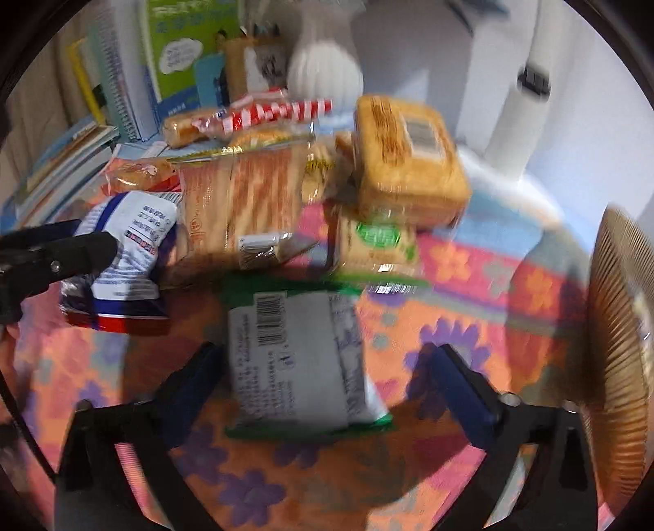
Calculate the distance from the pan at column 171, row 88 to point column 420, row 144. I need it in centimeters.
not in frame
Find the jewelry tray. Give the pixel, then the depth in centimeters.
not in frame
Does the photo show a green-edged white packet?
yes
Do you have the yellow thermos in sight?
no
